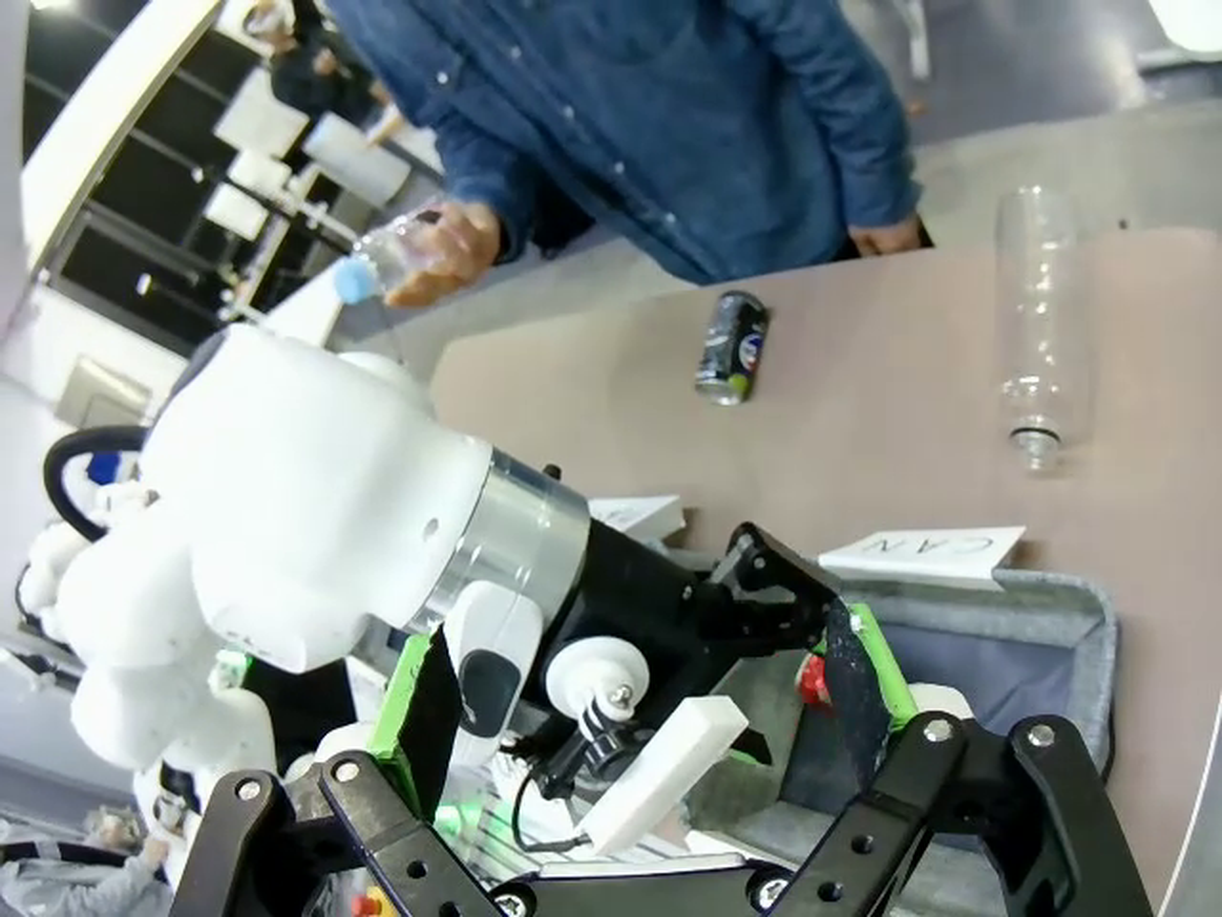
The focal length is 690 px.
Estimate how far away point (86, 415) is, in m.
4.740
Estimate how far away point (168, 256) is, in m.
5.127
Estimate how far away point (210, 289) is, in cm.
526.9
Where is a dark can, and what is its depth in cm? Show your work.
Position in the image: (736, 333)
Endpoints: (706, 341), (759, 355)
Apparent size = sqrt((759 - 706)**2 + (355 - 341)**2) = 55 px
Physical size ~ 5.9 cm
Depth = focal length * physical size / apparent size = 690 * 5.9 / 55 = 74.0 cm
